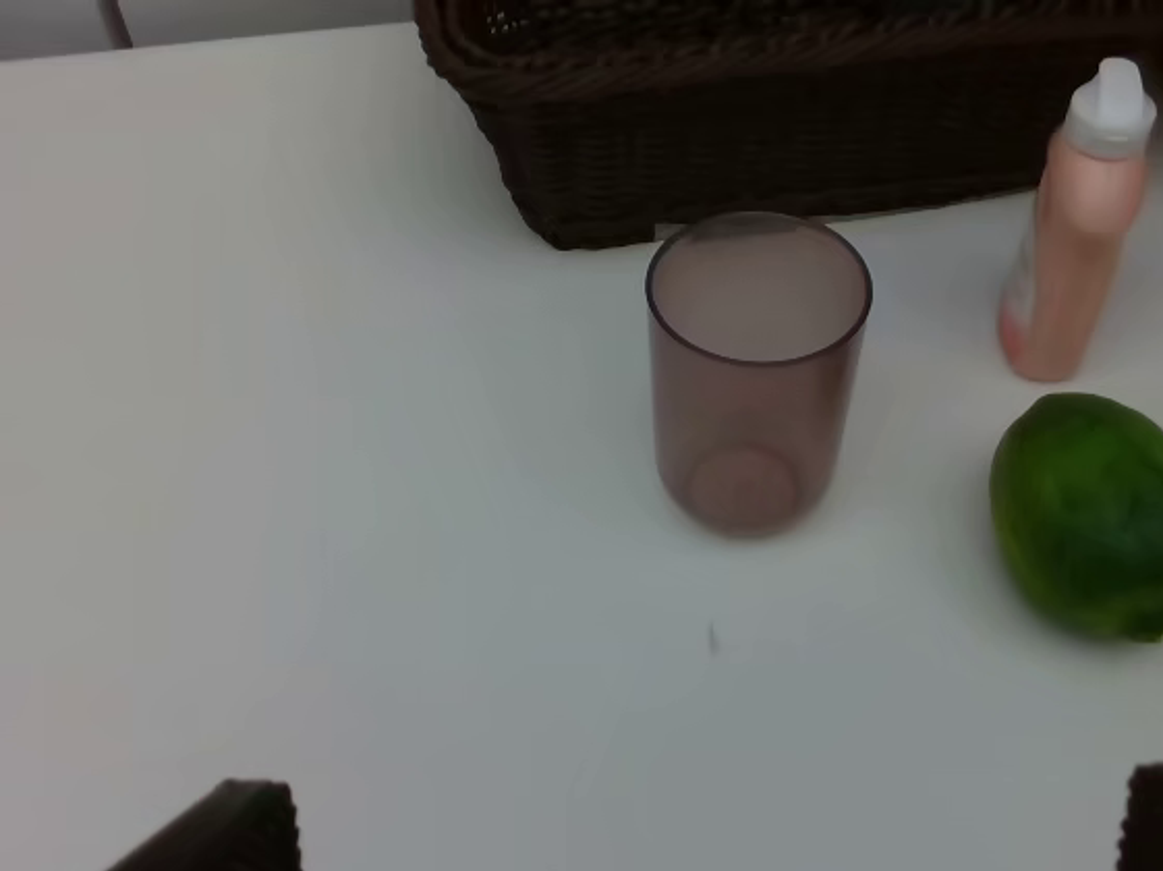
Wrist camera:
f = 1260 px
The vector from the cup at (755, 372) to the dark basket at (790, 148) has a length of 17.3 cm.
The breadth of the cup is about 6.7 cm.
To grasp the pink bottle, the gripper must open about 3.3 cm.
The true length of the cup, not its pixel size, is 11.5 cm.
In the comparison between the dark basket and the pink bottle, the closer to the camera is the pink bottle.
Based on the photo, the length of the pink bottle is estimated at 12.9 cm.
